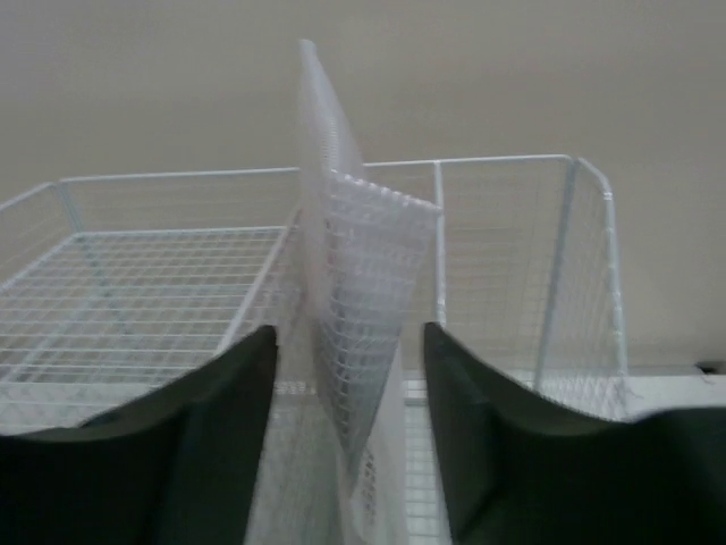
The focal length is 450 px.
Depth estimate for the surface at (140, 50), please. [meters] 0.344m
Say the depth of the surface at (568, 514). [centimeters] 5.2cm
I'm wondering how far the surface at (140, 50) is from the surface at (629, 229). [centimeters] 43.6cm
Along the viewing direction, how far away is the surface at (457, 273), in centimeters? 41.6cm
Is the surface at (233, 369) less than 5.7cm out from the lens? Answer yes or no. no
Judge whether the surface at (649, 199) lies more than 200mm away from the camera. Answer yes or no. yes
